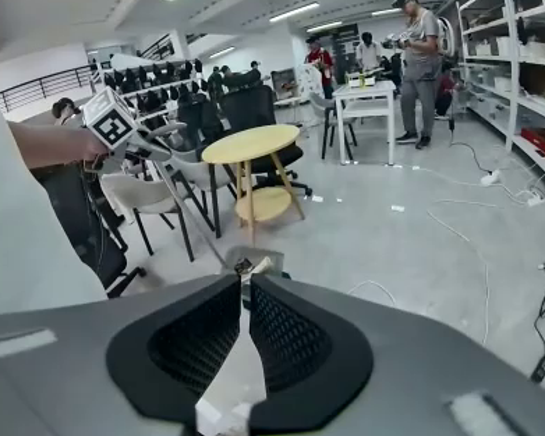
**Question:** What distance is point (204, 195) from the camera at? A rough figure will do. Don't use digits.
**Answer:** six feet

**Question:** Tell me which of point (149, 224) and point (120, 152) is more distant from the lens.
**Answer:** point (149, 224)

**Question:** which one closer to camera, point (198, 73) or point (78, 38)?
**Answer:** point (78, 38)

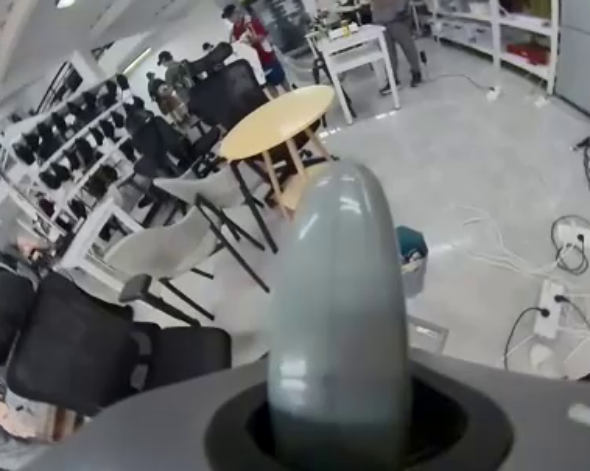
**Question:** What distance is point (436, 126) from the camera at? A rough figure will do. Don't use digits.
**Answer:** five feet

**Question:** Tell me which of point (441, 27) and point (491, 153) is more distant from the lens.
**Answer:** point (441, 27)

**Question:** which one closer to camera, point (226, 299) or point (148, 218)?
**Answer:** point (226, 299)

